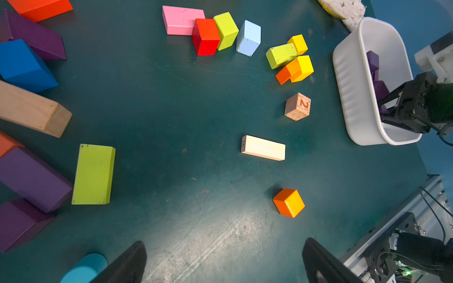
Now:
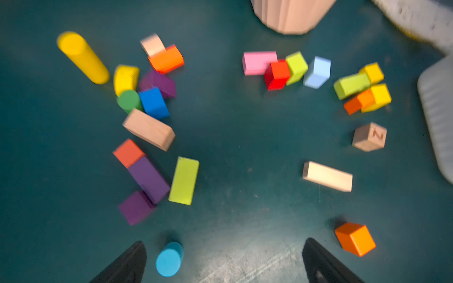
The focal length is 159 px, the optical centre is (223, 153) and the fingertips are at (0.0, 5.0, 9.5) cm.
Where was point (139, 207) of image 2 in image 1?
[16, 224]
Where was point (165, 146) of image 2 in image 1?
[54, 130]
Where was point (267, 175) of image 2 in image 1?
[205, 154]
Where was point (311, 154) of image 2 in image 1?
[248, 127]
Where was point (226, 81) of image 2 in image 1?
[144, 41]
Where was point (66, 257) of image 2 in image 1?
out of view
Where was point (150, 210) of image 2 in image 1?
[39, 223]
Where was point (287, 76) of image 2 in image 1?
[217, 38]
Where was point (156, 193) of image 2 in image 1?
[48, 199]
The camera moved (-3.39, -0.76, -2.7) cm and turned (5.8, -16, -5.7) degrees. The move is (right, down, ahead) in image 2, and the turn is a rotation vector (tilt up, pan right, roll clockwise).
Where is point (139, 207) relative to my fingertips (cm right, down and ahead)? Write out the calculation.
In image 1: (16, 224)
Lens distortion: small
With the camera's turn undone = (16, 224) rotated by (-5.8, 16, 5.7) degrees = (96, 208)
Disparity in x = 96 − 139 = -43 px
Pixels from centre = 96 − 223 = -127 px
Depth = (focal length × move right − pixels from centre × move ahead) / disparity = (159 × (-3.39) − (-127) × (-2.7)) / (-43) = (-539.01 − 342.9) / (-43) = -881.91 / (-43) = 20.5 cm
Right of the camera ≈ -10.8 cm
Down from the camera ≈ 6.5 cm
Offset = (right, down, depth) − fingertips = (-10.8, 6.5, 20.5) − (0.0, 5.0, 9.5) = (-10.8, 1.5, 11.0) cm
Between the fingers? no
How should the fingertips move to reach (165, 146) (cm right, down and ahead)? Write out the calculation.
In image 1: (54, 130)
Lens distortion: small
With the camera's turn undone = (54, 130) rotated by (-5.8, 16, 5.7) degrees = (131, 138)
Disparity in x = 131 − 165 = -34 px
Pixels from centre = 131 − 223 = -92 px
Depth = (focal length × move right − pixels from centre × move ahead) / disparity = (159 × (-3.39) − (-92) × (-2.7)) / (-34) = (-539.01 − 248.4) / (-34) = -787.41 / (-34) = 23.2 cm
Right of the camera = (x − centre x) × depth / focal length = (165 − 223) × 23.2 / 159 = -8.5 cm
Down from the camera = (y − centre y) × depth / focal length = (146 − 153) × 23.2 / 159 = -1.0 cm
Offset = (right, down, depth) − fingertips = (-8.5, -1.0, 23.2) − (0.0, 5.0, 9.5) = (-8.5, -6.0, 13.7) cm
Between the fingers? no
